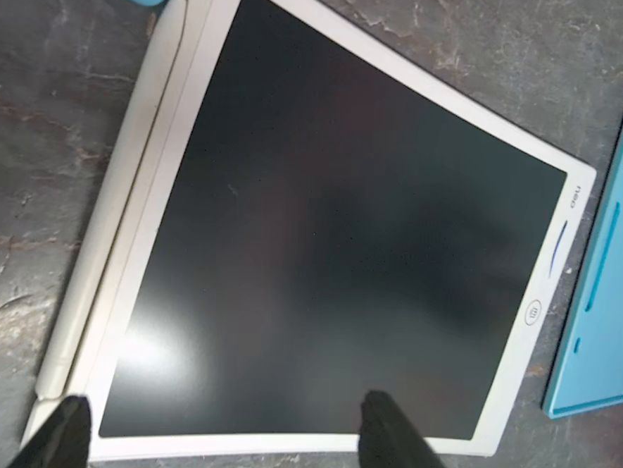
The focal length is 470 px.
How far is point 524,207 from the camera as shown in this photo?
0.259 m

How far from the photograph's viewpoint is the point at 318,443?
8.59 inches

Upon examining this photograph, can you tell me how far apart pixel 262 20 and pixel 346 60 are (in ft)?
0.121

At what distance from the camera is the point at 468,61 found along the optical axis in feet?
0.683

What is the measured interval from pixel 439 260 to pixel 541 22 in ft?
0.366

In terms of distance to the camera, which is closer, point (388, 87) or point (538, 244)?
point (388, 87)

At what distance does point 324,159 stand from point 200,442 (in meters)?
0.107

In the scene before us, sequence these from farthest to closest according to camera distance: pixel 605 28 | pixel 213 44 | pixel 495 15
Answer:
pixel 605 28 → pixel 495 15 → pixel 213 44

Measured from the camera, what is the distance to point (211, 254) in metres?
0.160

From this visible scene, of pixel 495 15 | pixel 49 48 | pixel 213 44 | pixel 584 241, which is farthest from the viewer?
pixel 584 241

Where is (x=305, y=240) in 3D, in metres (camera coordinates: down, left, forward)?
(0.001, 0.003, 0.182)

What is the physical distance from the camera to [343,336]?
0.685ft

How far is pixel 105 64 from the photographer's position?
0.122 metres

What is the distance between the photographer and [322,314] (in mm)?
198

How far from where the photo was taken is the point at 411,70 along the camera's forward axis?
188mm

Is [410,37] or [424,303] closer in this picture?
[410,37]

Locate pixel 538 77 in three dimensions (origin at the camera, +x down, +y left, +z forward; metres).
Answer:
(-0.071, -0.104, 0.239)

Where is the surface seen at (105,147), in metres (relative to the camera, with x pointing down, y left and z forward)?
(-0.024, 0.060, 0.129)

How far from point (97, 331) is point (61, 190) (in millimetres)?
44

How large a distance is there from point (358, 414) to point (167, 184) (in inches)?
5.40

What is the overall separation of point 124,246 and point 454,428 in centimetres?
20.6

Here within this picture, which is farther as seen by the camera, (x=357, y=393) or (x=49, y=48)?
(x=357, y=393)

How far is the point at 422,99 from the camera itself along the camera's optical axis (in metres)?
0.196
